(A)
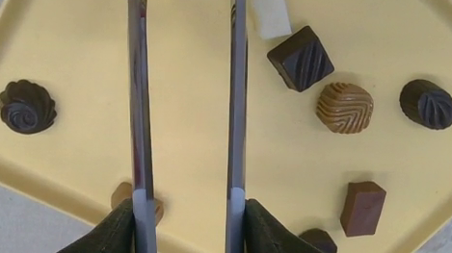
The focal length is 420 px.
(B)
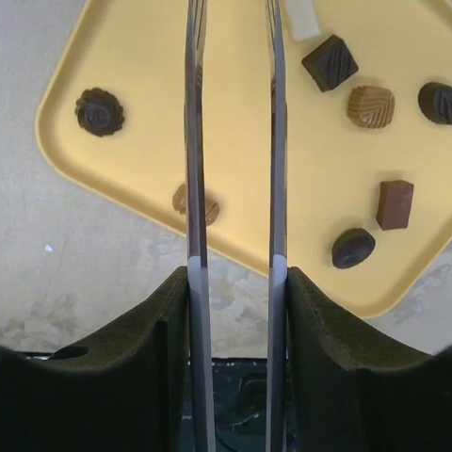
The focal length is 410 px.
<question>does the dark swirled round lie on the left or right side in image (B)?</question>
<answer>left</answer>
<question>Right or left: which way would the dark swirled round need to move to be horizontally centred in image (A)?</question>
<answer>left</answer>
